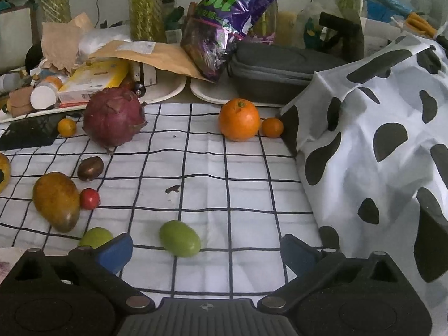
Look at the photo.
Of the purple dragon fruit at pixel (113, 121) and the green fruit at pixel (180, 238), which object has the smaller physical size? The green fruit
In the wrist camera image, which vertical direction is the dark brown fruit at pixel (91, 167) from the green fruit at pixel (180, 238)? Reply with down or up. Up
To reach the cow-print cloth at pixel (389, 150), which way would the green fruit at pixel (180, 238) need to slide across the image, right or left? Right
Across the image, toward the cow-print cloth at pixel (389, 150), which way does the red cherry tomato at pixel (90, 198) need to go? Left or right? Right
